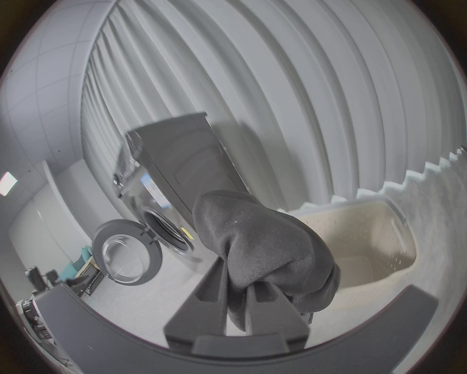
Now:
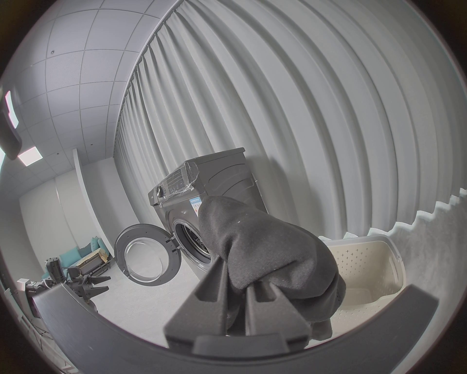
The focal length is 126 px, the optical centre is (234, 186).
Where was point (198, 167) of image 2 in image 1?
[142, 137]
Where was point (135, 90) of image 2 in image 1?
[91, 81]
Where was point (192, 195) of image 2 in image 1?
[141, 173]
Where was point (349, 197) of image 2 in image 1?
[333, 157]
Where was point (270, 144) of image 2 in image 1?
[237, 106]
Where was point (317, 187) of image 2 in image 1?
[296, 149]
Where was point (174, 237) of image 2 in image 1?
[147, 228]
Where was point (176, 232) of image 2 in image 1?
[148, 221]
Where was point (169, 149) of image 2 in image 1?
hidden
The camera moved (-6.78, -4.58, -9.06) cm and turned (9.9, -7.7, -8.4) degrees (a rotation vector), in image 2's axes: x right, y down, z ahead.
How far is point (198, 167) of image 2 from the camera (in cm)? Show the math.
Match in image 1: (142, 137)
Lens distortion: too large to triangulate
Estimated depth: about 44.1 cm
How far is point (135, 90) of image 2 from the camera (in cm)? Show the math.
Match in image 1: (91, 81)
Lens distortion: too large to triangulate
Estimated depth: about 137.3 cm
